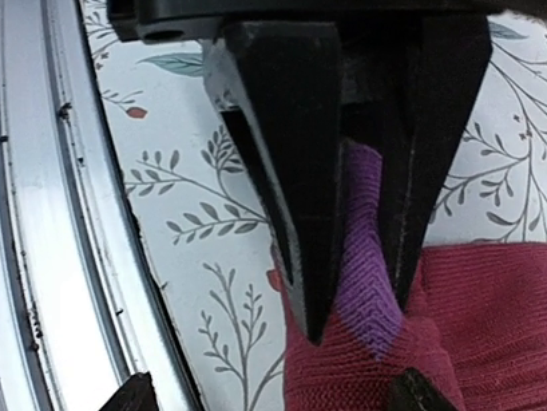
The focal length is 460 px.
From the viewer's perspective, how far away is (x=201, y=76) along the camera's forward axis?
18.6cm

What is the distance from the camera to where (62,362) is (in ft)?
0.429

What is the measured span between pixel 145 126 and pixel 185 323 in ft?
0.258

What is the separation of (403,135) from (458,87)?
1.6 cm

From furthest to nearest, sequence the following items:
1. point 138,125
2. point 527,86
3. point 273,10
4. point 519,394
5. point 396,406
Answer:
point 527,86, point 138,125, point 519,394, point 396,406, point 273,10

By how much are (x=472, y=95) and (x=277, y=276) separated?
87mm

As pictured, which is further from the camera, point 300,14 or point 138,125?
point 138,125

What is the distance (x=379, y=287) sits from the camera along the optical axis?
0.102 metres

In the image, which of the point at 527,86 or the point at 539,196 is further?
the point at 527,86

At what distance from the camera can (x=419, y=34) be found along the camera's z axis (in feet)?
0.266

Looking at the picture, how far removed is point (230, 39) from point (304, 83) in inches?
0.59

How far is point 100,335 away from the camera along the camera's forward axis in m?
0.136

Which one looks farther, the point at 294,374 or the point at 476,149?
the point at 476,149

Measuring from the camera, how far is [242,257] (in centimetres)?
15.3

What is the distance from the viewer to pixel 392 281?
0.105m

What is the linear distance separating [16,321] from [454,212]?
0.163 metres

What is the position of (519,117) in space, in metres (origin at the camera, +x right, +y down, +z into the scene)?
(0.117, -0.040, 0.192)

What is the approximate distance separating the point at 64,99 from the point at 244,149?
0.325ft

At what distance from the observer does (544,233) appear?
0.543 ft

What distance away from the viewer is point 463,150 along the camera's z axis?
18.0cm

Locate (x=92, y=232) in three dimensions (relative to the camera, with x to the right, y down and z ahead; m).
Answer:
(-0.063, 0.010, 0.152)

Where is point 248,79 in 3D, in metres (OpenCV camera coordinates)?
(-0.004, -0.021, 0.076)

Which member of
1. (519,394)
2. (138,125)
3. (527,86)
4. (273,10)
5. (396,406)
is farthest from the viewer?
(527,86)
